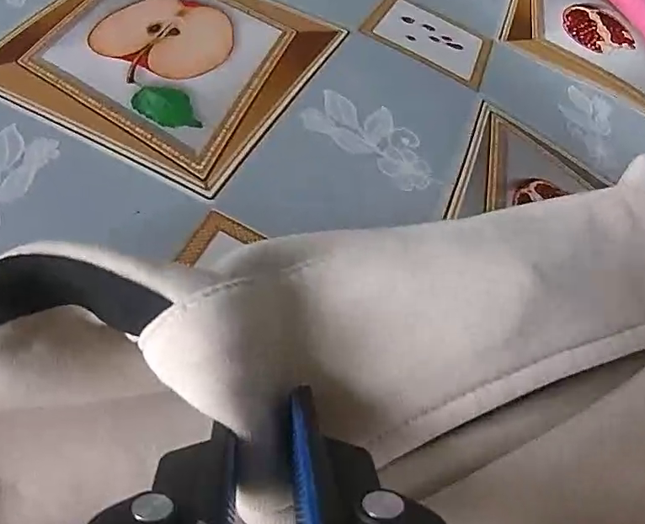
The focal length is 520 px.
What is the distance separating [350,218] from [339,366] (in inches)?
2.68

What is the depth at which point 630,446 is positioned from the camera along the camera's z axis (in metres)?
0.139

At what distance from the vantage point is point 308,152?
0.639ft

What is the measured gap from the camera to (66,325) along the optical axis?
0.384ft

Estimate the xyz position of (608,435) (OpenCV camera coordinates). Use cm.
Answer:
(9.1, 5.2, 13.8)

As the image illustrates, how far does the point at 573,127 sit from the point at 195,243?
21.7cm

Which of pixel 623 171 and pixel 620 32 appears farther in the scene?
pixel 620 32

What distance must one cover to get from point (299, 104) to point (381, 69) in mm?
55

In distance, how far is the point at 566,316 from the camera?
14.3 cm

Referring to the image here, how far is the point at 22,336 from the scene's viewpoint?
0.110m

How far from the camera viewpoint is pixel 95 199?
0.527 ft

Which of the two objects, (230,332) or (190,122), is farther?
(190,122)

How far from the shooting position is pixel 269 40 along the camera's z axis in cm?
22.9

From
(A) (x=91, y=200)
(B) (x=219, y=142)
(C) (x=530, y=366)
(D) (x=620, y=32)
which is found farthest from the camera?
(D) (x=620, y=32)

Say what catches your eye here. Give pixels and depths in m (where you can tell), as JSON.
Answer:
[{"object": "wide black band", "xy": [0, 307]}, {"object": "big round table", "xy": [52, 189], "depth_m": 0.158}, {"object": "cream garment", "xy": [546, 391], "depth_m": 0.143}]

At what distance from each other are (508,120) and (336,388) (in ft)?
0.591

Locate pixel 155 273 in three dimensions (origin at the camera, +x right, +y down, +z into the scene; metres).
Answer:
(-0.040, 0.003, 0.121)

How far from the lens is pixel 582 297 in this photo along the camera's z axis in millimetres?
147
